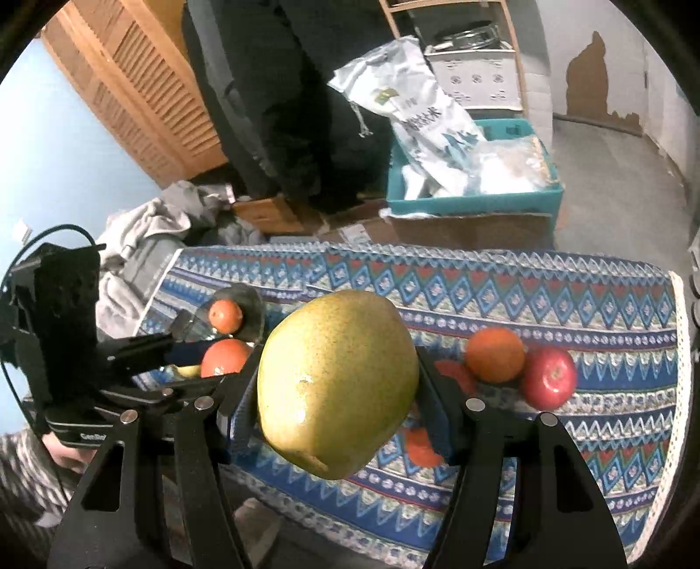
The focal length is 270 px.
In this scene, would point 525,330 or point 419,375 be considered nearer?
point 419,375

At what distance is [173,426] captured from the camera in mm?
65

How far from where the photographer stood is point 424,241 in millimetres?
556

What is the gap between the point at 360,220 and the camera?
2.721 feet

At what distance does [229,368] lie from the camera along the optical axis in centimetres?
14.9

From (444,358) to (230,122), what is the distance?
695 mm

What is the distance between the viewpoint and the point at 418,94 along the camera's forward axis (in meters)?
0.451

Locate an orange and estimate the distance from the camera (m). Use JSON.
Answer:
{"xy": [494, 354], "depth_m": 0.225}

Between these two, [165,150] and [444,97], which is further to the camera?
[165,150]

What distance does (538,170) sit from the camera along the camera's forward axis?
0.343 m

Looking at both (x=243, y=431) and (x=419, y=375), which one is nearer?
(x=243, y=431)

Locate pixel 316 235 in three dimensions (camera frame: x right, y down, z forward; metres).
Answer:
(-0.089, -0.192, 1.075)

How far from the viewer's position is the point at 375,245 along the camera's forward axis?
0.402m

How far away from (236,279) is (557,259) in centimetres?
57.2

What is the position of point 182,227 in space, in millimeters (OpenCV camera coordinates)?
(-520, -184, 781)

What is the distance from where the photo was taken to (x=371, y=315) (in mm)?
95

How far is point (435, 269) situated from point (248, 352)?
0.872 ft

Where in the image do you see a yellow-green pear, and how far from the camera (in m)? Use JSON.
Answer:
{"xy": [336, 385], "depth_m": 0.077}

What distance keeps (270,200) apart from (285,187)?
32.0cm

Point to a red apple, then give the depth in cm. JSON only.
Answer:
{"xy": [549, 378], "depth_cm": 18.7}
